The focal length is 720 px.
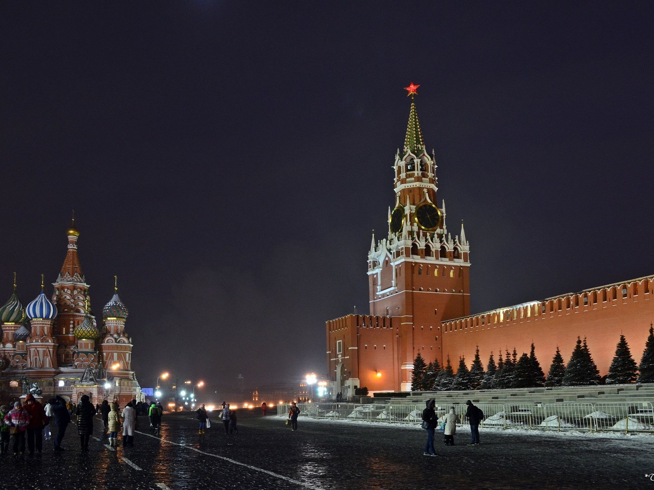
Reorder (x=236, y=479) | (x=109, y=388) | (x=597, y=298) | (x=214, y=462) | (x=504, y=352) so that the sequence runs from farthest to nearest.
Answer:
(x=109, y=388) > (x=504, y=352) > (x=597, y=298) > (x=214, y=462) > (x=236, y=479)

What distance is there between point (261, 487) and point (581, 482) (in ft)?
13.0

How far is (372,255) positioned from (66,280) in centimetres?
3059

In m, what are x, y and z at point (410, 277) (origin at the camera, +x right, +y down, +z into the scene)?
(6.17, 2.40, 53.44)

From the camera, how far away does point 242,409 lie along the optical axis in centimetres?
5538

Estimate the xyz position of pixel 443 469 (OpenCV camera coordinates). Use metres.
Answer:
(1.71, 3.31, 10.65)

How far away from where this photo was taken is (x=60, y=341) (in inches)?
2692

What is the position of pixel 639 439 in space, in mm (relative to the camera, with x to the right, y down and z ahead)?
(6667, 4154, 15367)

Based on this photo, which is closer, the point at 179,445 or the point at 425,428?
the point at 425,428

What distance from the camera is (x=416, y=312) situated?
52.9 m

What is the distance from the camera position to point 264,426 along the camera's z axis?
87.8 ft

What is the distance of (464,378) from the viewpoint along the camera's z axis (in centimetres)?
4055

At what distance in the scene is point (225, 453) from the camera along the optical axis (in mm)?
13777

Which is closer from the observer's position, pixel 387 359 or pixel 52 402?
pixel 52 402

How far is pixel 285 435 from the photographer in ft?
65.1

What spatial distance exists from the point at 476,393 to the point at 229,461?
24257mm

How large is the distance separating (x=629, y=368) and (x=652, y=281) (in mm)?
5289

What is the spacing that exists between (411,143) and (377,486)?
5283 centimetres

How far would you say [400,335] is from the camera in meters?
52.7

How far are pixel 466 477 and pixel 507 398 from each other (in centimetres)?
1995

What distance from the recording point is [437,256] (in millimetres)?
55266

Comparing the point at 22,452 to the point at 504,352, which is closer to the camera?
the point at 22,452

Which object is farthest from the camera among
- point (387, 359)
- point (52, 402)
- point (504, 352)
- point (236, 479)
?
point (387, 359)
